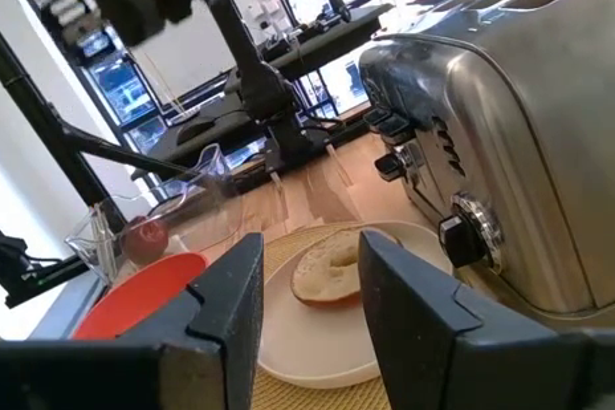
**Do I correct left or right to get aligned with the toast at <329, 263>? Answer in a sentence.**
Relative to the gripper, the toast at <329, 263> is on the right.

**I need the approach-axis distance from the fingertips to the toast at <329, 263>. Answer in a sentence.**
The approach depth from the fingertips to the toast at <329, 263> is about 258 millimetres.

**Tell me whether the toast at <329, 263> is above or below the gripper axis in the wrist view, and how far. Answer in a sentence.**
In the gripper's frame, the toast at <329, 263> sits relative to its pointing line, up or down, at 165 millimetres down.

